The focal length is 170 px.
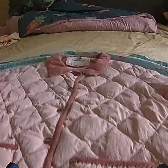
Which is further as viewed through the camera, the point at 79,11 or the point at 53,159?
the point at 79,11

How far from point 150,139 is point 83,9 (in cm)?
147.0

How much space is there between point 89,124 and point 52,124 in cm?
7.4

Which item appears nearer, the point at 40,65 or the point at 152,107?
the point at 152,107

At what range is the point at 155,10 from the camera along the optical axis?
1.804 m

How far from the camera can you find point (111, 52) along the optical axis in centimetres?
81.5

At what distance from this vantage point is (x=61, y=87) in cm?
46.1

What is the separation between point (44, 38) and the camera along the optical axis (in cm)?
126.5

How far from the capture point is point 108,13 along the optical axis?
4.496 feet

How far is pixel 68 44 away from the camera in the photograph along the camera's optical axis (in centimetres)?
99.0

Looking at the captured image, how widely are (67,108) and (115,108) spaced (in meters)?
0.107

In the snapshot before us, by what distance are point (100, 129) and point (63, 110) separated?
105mm

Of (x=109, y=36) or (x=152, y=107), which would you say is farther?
(x=109, y=36)

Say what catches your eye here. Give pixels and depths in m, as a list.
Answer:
- pink quilted jacket (89, 131): 0.297 m
- folded dark floral quilt (78, 16): 1.372 m

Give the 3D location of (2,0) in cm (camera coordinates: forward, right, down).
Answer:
(221.3, -126.4, -139.8)

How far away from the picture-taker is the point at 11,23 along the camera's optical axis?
1.593 metres

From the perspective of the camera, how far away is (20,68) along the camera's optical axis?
615 millimetres

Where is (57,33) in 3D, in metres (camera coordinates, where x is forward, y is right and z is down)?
(1.369, -0.226, -0.439)
